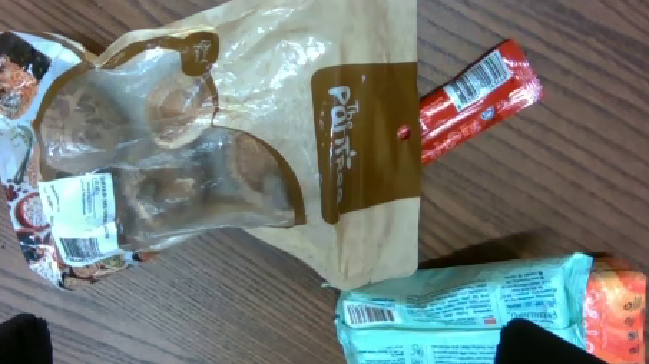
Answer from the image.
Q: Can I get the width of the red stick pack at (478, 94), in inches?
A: 1.2 inches
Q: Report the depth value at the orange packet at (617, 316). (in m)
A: 0.239 meters
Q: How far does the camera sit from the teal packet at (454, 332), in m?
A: 0.236 meters
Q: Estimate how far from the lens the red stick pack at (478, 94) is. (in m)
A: 0.231 meters
